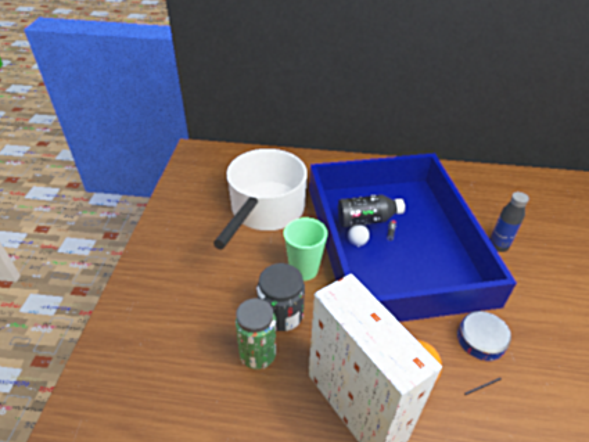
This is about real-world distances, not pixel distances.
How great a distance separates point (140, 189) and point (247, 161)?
147.0 cm

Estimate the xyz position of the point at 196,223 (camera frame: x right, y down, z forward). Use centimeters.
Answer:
(-21.6, 0.7, 105.4)

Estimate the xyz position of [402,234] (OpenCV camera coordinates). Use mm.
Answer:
(235, 31, 1034)

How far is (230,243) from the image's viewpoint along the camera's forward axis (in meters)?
1.01

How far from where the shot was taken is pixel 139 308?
88.6 cm

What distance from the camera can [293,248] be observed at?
2.867 feet

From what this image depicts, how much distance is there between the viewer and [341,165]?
43.24 inches

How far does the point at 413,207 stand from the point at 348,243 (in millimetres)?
199

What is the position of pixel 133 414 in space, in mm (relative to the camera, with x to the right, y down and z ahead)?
(-251, 304, 737)

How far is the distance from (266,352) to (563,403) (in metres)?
0.49

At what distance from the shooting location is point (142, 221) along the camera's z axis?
3.472ft

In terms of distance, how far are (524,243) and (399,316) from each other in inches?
14.58

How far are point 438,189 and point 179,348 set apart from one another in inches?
26.43

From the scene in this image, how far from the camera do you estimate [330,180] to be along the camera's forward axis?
1124 millimetres

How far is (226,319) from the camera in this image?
0.87 meters

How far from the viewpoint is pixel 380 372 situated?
56.2 centimetres

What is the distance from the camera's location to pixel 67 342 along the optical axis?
5.977 ft

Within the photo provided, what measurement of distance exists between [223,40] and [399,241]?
65.2cm
